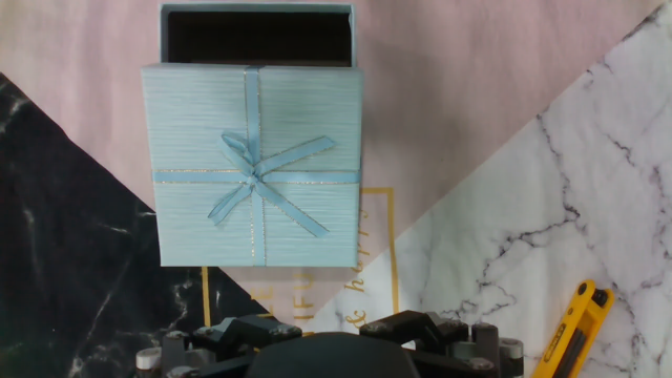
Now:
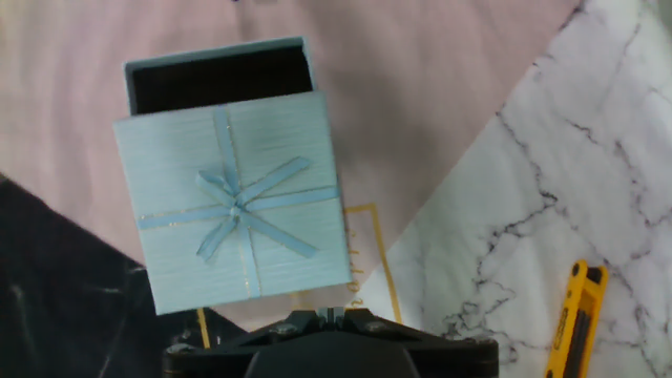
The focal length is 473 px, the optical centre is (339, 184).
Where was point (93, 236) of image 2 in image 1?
[108, 174]
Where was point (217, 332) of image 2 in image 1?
[218, 286]
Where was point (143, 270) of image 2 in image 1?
[153, 215]
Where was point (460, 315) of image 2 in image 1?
[457, 312]
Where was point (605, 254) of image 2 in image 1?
[615, 278]
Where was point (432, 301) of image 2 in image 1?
[432, 294]
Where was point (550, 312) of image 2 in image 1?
[547, 325]
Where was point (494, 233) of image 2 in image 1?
[507, 238]
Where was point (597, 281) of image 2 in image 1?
[602, 305]
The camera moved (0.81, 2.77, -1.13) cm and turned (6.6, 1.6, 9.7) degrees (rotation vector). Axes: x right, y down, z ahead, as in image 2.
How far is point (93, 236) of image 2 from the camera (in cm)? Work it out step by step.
In image 1: (108, 174)
Lens distortion: small
Without the rotation = (108, 174) rotated by (-6.6, -1.6, -9.7) degrees = (96, 270)
Disparity in y = 270 − 236 = 34 px
Pixels from centre = 270 − 184 = 86 px
Depth = (focal length × move down − pixels from centre × move ahead) ÷ disparity = (473 × 2.77 − 86 × (-1.13)) ÷ 34 = (1310.21 − (-97.18)) ÷ 34 = 1407.39 ÷ 34 = 41.4 cm
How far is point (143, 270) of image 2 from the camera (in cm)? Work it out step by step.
In image 1: (153, 215)
Lens distortion: small
Without the rotation = (153, 215) rotated by (-6.6, -1.6, -9.7) degrees = (147, 304)
Disparity in y = 304 − 270 = 34 px
Pixels from centre = 304 − 184 = 120 px
Depth = (focal length × move down − pixels from centre × move ahead) ÷ disparity = (473 × 2.77 − 120 × (-1.13)) ÷ 34 = (1310.21 − (-135.6)) ÷ 34 = 1445.81 ÷ 34 = 42.5 cm
